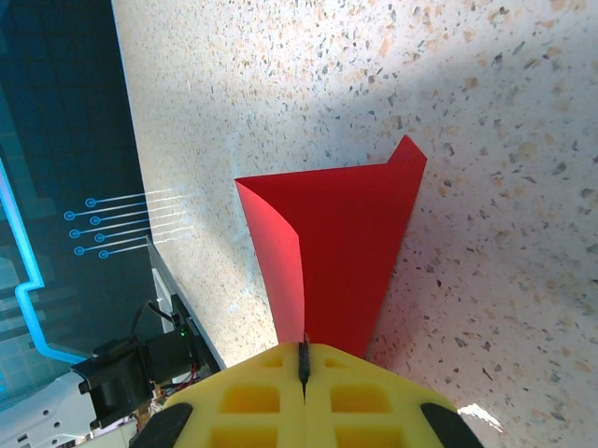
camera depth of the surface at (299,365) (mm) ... 76
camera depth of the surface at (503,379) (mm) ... 113
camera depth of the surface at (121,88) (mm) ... 641
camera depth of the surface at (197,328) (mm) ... 514
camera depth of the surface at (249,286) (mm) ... 291
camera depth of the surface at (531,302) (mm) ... 101
